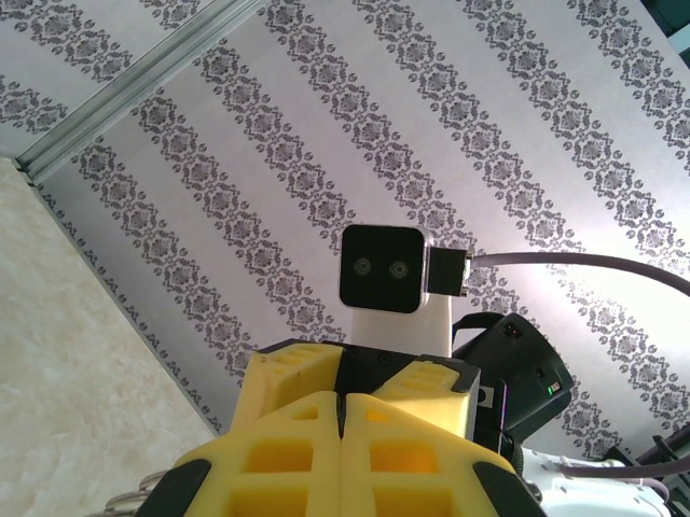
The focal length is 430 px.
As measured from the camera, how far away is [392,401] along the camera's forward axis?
0.120 metres

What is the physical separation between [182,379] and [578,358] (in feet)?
2.198

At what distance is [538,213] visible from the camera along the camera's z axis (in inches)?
27.14

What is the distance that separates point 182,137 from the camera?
708 mm

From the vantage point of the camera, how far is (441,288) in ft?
0.662

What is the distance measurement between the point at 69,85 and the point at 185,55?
0.180 meters

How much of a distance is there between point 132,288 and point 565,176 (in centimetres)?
74.7

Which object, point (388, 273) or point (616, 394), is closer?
point (388, 273)

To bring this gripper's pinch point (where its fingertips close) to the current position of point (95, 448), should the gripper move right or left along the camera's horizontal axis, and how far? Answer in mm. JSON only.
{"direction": "left", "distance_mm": 251}

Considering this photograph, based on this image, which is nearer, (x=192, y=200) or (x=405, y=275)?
(x=405, y=275)

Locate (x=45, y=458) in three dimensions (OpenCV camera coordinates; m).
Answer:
(-0.265, 0.178, 0.380)

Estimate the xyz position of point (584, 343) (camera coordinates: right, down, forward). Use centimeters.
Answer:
(41.1, 13.5, 70.0)

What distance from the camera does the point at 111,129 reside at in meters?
0.712

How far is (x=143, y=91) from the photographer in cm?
69.8

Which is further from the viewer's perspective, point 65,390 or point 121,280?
point 121,280

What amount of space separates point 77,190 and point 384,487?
81.6 cm

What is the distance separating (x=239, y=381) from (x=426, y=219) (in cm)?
41.8

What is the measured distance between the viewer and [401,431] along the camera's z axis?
0.073 m

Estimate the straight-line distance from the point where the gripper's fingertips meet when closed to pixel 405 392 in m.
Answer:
0.041

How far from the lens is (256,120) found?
701 mm

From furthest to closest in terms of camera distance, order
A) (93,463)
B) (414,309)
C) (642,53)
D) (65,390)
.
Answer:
(642,53) > (65,390) > (93,463) > (414,309)

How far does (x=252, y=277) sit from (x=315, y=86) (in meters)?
0.332

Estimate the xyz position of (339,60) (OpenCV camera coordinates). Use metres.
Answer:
(0.002, -0.329, 0.690)

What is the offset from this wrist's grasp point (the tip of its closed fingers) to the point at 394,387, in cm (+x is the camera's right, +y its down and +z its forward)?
(1.7, 0.5, 4.0)

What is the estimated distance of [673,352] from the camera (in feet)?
2.278

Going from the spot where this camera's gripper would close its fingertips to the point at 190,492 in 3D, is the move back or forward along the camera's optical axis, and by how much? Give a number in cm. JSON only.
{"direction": "back", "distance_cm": 3.7}

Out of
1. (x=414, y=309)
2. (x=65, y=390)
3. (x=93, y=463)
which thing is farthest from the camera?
(x=65, y=390)
